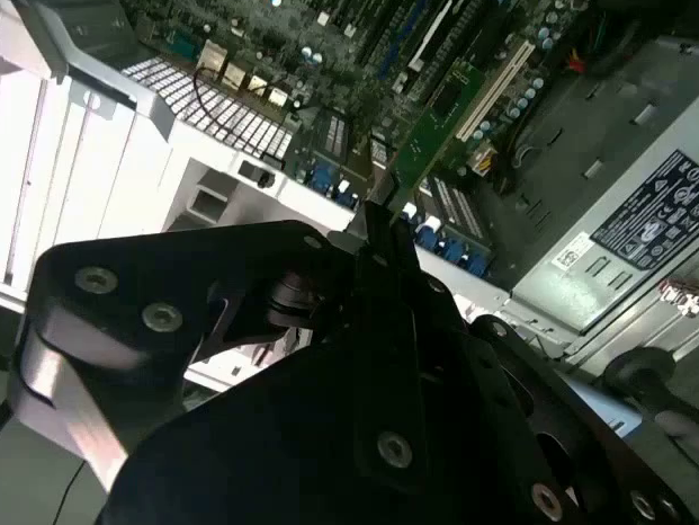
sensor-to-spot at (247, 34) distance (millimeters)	343
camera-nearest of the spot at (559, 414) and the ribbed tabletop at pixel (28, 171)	spot at (559, 414)
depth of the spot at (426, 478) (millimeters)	62
